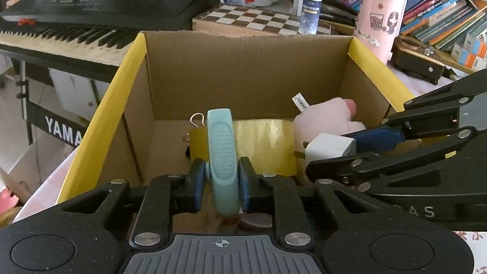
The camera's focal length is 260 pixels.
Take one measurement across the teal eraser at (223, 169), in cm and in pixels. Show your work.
Physical span ≈ 6.2 cm
Edge pixels: (218, 108), (227, 217)
Apparent span = √((227 - 218)² + (217 - 108)²) = 109 px
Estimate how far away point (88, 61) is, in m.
0.43
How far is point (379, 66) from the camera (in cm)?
21.2
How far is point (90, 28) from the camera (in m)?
0.53
